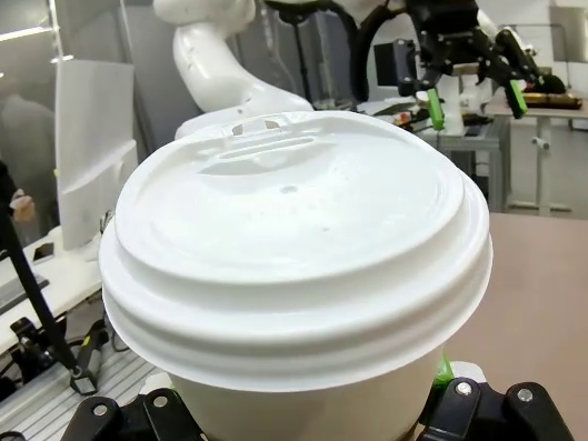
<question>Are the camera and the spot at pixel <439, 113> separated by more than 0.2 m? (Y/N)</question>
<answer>Y.</answer>
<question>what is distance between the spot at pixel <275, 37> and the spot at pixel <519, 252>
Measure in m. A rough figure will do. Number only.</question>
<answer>4.48</answer>
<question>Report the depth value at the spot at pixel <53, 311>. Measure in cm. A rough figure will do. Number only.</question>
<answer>72</answer>
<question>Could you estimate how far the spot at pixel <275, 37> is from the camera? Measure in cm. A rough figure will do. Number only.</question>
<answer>442</answer>
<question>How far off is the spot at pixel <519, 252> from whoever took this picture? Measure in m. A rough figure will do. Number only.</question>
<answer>0.56</answer>
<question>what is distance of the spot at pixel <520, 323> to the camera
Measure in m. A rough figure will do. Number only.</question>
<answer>0.42</answer>
